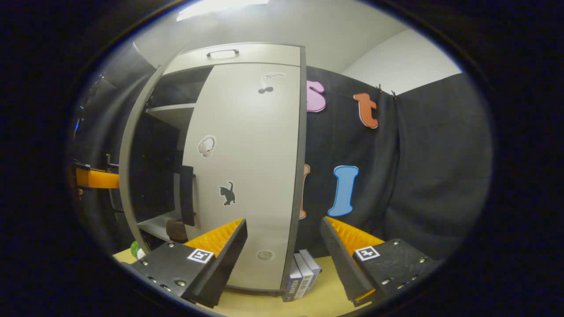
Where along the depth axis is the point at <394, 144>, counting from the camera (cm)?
64.8 centimetres.
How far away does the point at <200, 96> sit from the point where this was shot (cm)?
26.7 centimetres.
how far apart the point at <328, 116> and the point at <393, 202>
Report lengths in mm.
687 millimetres.
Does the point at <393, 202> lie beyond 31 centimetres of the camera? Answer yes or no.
Yes.
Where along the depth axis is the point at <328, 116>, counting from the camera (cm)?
63.3 centimetres.
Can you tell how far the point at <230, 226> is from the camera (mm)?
120 millimetres.
